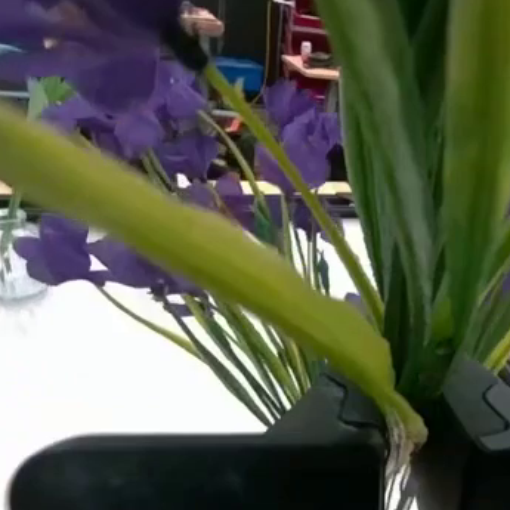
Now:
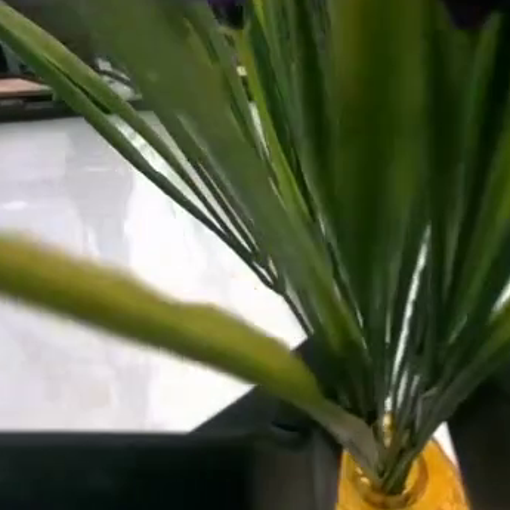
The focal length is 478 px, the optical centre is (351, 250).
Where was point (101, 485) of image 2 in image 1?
on the gripper
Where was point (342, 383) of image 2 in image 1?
on the gripper
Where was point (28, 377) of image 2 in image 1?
hidden
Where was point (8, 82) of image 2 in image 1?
hidden
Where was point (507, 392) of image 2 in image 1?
on the gripper
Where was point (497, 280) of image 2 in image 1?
moved
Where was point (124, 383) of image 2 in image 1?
hidden
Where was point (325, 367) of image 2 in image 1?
on the gripper
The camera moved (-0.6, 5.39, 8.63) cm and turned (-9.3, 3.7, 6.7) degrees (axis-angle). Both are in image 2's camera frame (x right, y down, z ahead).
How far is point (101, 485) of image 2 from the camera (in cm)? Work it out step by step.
In image 1: it moves with the camera, so can't triangulate
Depth by eye ≈ 3.5 cm
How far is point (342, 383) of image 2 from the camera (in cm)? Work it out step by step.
In image 1: it moves with the camera, so can't triangulate
Depth by eye ≈ 7.9 cm
